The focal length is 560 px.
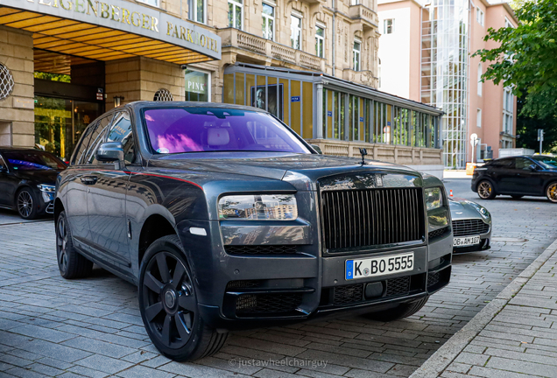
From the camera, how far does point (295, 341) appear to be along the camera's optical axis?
419 cm

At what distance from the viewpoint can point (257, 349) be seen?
13.1 ft

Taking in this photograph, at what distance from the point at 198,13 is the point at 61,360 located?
20.6 meters

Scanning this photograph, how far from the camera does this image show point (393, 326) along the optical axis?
461cm

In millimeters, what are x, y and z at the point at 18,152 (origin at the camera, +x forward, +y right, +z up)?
(13484, -6280, 879)

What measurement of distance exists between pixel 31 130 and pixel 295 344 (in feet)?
51.3

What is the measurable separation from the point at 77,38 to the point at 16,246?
407 inches

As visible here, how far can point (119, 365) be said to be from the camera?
3652 mm

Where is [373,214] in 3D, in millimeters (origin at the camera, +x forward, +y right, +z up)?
(3598, 613, -167)

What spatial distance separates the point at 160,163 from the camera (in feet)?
13.8

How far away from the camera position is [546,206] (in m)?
16.8

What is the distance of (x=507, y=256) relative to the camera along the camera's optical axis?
813 centimetres

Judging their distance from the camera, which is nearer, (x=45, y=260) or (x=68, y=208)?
(x=68, y=208)

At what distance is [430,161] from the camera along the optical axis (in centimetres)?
3462

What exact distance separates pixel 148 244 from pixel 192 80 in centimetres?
1920

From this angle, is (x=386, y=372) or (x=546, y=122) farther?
(x=546, y=122)

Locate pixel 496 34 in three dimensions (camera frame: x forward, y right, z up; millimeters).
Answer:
(16594, 6477, 4600)

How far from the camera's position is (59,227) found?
21.1ft

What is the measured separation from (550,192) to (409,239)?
16450 millimetres

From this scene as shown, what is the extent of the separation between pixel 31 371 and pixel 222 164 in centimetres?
182

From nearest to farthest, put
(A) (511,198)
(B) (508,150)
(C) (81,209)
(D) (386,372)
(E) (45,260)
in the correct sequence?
(D) (386,372) → (C) (81,209) → (E) (45,260) → (A) (511,198) → (B) (508,150)

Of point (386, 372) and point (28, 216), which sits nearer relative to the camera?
point (386, 372)

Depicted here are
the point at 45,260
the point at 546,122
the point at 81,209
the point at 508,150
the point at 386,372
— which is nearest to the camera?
the point at 386,372
